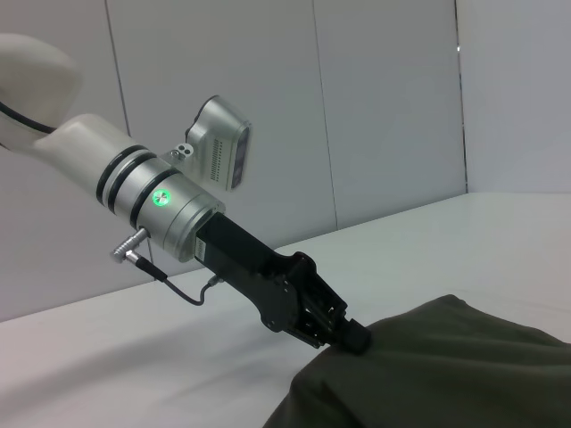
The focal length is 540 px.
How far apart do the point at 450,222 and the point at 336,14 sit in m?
0.452

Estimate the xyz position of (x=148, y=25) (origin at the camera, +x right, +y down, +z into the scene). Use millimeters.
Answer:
(-219, -294, 842)

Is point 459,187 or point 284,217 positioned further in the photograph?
point 459,187

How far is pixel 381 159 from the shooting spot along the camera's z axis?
114.4 centimetres

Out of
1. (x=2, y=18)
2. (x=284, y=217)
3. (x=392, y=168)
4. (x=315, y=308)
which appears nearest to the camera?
(x=315, y=308)

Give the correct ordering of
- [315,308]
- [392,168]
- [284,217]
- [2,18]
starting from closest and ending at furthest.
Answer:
[315,308]
[2,18]
[284,217]
[392,168]

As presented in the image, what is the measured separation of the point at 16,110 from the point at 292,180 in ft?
2.025

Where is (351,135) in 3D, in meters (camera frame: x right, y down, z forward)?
(0.122, -0.161, 1.092)

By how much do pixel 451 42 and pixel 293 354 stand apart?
0.952m

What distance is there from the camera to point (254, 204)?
0.977m

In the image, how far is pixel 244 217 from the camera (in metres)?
0.967

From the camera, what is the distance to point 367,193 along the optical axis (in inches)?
44.49

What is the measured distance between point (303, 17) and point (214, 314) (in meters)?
0.605

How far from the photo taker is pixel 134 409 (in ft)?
1.459

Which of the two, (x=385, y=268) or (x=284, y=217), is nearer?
(x=385, y=268)

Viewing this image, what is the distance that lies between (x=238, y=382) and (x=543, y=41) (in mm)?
950

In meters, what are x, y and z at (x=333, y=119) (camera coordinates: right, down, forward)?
(0.084, -0.189, 1.063)

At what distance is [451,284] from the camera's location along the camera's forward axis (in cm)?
65.4

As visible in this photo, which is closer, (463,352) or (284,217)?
(463,352)

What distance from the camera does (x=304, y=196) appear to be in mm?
1039

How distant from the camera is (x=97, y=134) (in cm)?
45.1

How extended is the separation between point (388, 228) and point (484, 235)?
19.9cm

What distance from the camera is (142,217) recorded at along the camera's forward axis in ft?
1.457
